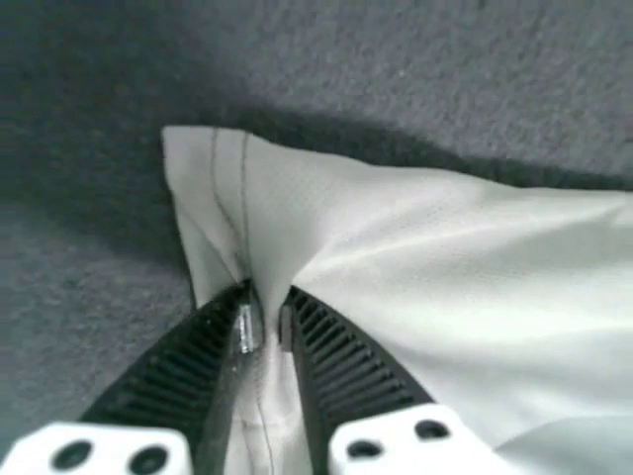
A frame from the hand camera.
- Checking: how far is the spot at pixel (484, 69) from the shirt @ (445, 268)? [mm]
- 63 millimeters
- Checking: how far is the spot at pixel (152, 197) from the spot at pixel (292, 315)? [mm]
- 61 millimeters
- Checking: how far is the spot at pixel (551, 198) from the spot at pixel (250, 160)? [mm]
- 95 millimeters
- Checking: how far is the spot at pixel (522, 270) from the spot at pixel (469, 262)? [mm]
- 19 millimeters
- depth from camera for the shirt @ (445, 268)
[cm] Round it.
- 15 centimeters
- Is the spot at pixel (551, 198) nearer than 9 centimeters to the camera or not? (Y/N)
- N
